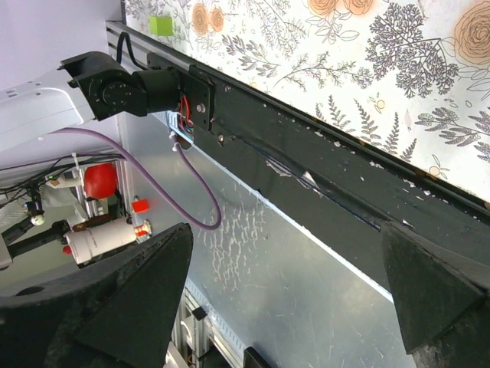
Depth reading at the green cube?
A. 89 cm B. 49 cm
B. 49 cm
